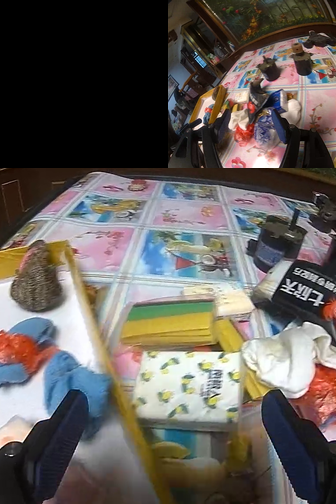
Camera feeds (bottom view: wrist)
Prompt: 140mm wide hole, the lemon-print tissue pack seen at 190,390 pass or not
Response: Yes

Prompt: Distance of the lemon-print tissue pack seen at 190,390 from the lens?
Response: Roughly 169mm

